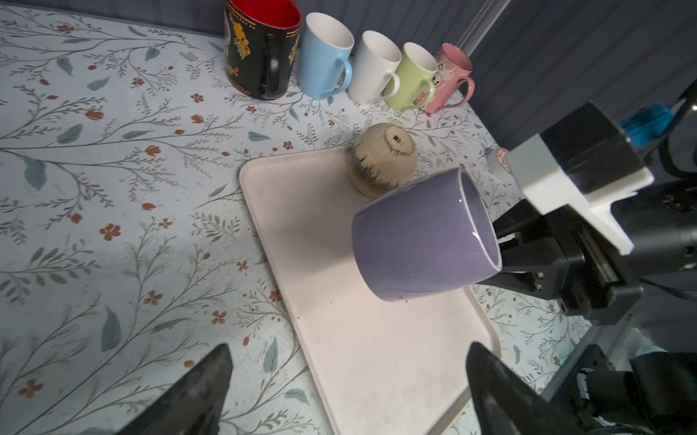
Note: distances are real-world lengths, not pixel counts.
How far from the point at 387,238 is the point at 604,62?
0.712 meters

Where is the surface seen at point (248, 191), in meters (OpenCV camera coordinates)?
(-0.132, -0.032, 0.324)

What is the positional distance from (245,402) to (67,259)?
8.13 inches

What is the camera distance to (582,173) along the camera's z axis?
11.6cm

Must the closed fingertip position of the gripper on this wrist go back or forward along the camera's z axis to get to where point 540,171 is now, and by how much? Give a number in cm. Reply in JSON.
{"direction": "forward", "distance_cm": 2.7}

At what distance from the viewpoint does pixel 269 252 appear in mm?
298

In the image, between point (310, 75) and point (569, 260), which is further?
point (310, 75)

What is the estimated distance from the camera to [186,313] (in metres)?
0.242

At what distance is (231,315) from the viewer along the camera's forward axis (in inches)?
10.07

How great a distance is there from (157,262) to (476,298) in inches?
16.69

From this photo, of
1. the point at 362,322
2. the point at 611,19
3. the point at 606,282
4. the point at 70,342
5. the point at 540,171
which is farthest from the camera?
the point at 611,19

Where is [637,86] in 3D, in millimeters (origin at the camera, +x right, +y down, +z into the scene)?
(586, -248, 493)

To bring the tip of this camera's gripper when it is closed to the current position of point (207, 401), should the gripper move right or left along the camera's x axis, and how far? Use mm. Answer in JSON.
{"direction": "left", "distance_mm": 46}

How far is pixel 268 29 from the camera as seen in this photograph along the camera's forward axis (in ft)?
1.064

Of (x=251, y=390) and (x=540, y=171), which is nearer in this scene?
(x=540, y=171)

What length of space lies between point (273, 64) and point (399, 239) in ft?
0.968

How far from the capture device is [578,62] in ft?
1.822

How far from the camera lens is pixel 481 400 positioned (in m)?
0.085

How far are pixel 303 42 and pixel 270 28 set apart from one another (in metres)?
0.080

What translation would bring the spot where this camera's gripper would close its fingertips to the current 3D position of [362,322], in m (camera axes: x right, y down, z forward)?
(0.018, 0.072, 0.210)

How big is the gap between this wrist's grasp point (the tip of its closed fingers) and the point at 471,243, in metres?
0.091

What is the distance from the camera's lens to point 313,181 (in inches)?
14.69

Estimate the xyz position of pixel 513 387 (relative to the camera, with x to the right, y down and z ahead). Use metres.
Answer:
(0.048, 0.046, 0.071)

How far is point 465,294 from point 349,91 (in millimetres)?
419

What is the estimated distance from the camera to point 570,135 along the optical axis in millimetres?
116

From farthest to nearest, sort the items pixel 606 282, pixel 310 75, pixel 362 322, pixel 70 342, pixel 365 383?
pixel 310 75, pixel 362 322, pixel 365 383, pixel 70 342, pixel 606 282

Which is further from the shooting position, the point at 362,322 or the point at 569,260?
the point at 362,322
